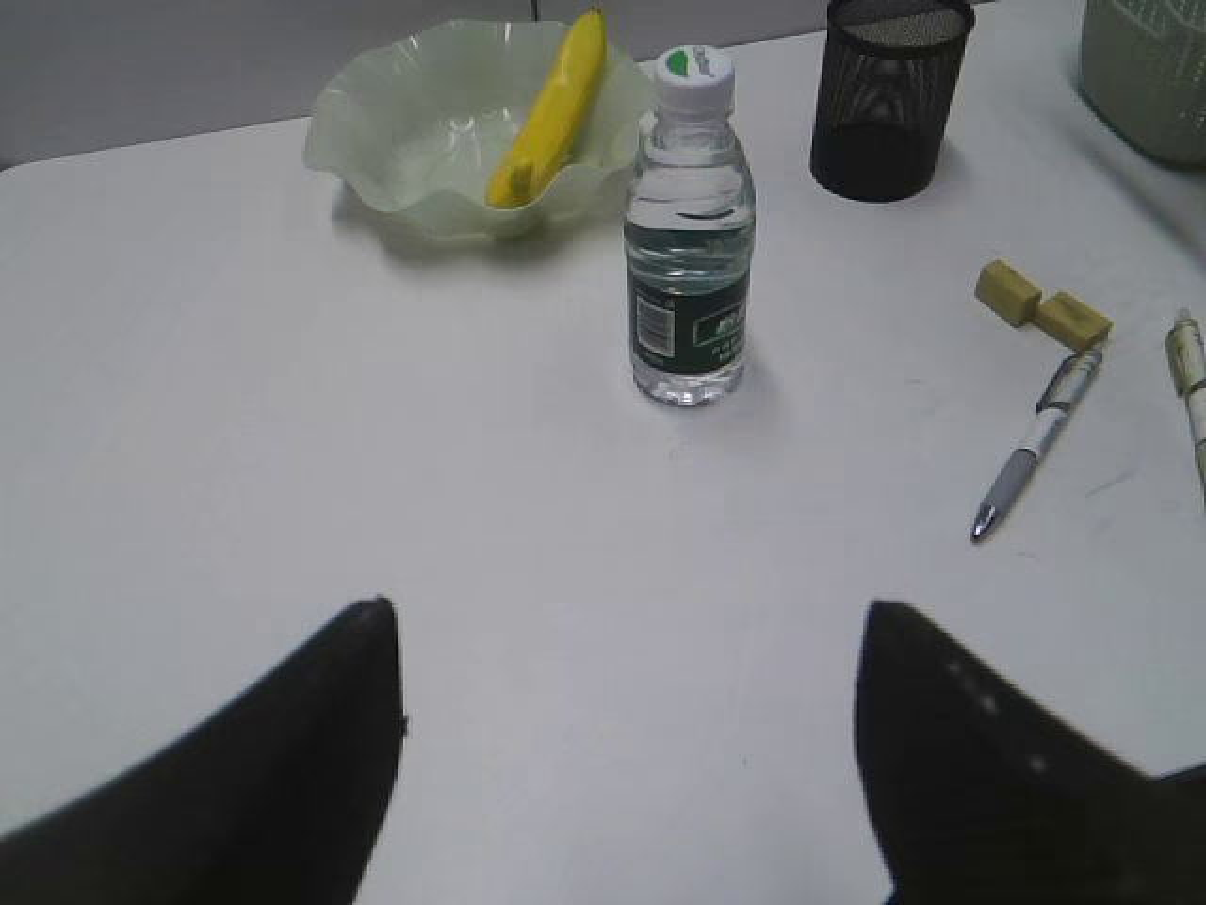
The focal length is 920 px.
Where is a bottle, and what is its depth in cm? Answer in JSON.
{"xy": [692, 234], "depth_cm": 39.0}
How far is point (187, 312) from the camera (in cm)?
53.3
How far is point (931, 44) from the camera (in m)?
0.497
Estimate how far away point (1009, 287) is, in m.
0.484
